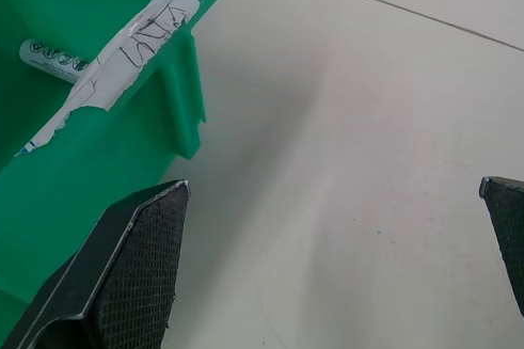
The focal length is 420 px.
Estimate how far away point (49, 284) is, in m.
0.061
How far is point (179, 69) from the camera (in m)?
0.151
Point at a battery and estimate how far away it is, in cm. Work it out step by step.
Pixel: (53, 60)
Endpoints: (47, 73), (57, 49)
Size in the image = √((57 − 47)² + (73 − 49)²) = 26 px
Real size ≈ 1.2 cm
Depth = focal length × real size ÷ size in the image = 420 × 1.2 ÷ 26 = 19.4 cm
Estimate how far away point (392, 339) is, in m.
0.154
